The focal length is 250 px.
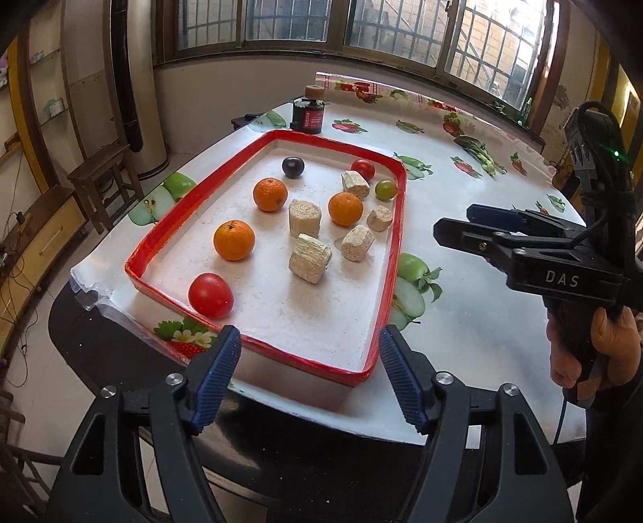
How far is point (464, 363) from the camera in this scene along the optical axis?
170 mm

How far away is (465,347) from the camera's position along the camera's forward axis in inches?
7.09

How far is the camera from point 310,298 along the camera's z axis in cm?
19.8

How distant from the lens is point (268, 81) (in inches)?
48.69

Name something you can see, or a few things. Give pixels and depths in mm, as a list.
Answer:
- green fruit [386,189]: 283 mm
- plum [292,167]: 290 mm

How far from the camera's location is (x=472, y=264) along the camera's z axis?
0.802ft

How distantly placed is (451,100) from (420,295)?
1.42m

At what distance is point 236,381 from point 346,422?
0.08m

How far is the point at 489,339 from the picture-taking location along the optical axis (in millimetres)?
186

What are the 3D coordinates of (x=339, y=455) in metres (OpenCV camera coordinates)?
(0.019, 0.121, 0.121)

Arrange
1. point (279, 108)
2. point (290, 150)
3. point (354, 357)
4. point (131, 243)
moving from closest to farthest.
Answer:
point (354, 357) < point (131, 243) < point (290, 150) < point (279, 108)

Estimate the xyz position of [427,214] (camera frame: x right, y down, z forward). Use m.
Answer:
(0.155, -0.064, 0.293)

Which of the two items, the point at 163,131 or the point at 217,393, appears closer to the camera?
the point at 217,393

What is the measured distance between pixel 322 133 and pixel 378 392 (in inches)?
17.07

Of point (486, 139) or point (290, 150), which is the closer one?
point (290, 150)

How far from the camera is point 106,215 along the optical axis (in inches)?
40.68

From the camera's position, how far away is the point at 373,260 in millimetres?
230

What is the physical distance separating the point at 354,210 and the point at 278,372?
0.16m
